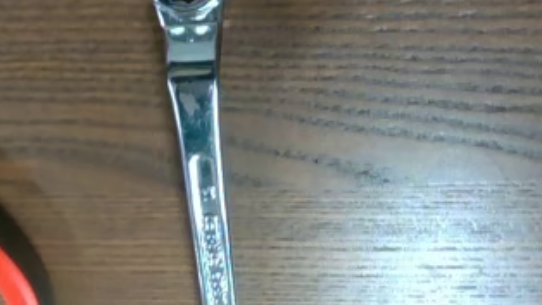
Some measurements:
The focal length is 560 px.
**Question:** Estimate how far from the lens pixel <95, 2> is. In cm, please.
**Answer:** 13.0cm.

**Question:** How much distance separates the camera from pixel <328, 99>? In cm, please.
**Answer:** 14.4cm.

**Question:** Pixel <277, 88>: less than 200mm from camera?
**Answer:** Yes.

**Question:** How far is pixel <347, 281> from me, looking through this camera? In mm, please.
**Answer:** 169mm.

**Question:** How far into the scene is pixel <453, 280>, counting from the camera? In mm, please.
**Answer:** 170mm.

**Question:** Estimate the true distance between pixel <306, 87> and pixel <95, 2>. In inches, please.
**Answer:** 2.2in.

